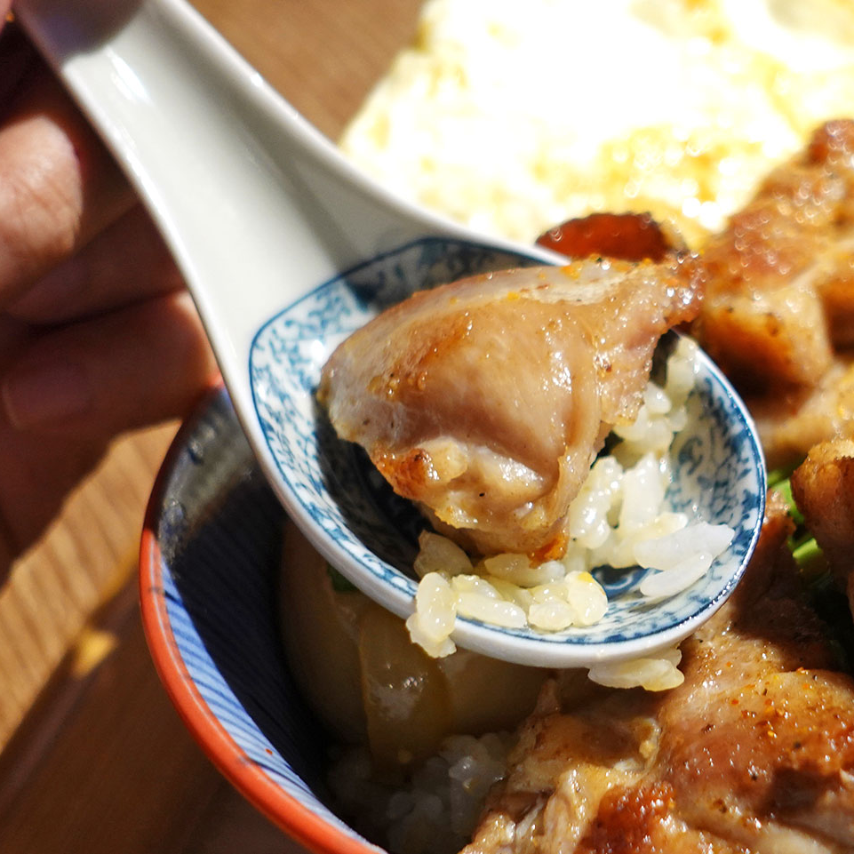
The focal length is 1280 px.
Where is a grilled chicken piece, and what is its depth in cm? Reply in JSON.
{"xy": [503, 389], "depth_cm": 13.6}
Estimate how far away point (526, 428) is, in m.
0.137
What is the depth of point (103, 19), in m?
0.161
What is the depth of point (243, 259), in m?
0.164
